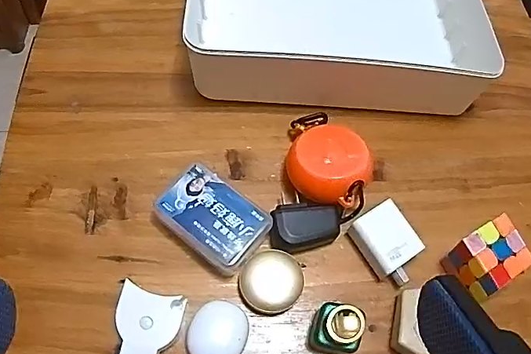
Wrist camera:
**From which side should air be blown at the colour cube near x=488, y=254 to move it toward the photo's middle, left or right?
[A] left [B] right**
[B] right

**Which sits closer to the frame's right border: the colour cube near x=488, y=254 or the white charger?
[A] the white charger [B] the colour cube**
[B] the colour cube

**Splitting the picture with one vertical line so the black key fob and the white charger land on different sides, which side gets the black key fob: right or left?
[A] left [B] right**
[A] left

